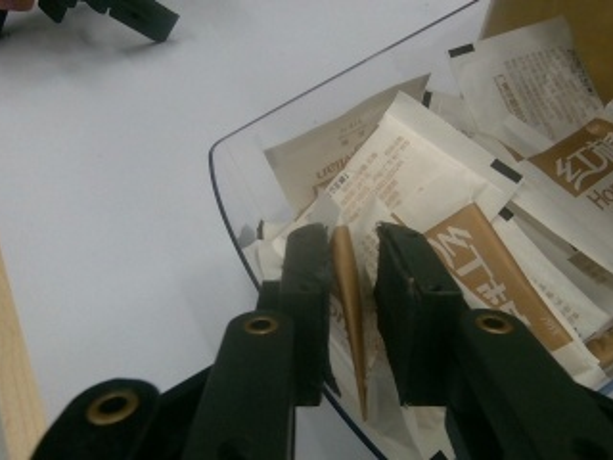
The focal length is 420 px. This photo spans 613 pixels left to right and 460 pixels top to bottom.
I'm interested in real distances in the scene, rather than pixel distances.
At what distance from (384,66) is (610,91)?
0.274 ft

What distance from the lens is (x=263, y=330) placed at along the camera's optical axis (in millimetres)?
68

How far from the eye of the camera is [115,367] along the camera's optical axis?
0.158 m

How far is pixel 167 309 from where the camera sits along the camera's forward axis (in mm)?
171

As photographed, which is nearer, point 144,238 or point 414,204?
point 414,204

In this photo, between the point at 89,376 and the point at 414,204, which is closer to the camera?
the point at 414,204

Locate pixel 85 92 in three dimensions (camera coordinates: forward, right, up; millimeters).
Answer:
(260, -138, 85)

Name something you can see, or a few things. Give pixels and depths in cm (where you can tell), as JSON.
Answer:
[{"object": "clear tray", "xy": [228, 196]}, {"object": "thin gold-and-white sachet", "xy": [347, 288], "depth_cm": 8.6}]

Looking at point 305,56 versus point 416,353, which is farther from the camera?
point 305,56

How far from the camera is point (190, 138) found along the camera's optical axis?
232 mm

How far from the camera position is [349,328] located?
8.6 cm

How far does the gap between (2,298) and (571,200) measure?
0.727 ft

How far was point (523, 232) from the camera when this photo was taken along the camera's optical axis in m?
0.123

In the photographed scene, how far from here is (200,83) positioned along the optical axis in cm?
26.2

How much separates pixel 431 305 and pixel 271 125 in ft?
0.308

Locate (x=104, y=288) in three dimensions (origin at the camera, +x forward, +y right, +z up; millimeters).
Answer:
(178, -86, -25)

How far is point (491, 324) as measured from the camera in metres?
0.069
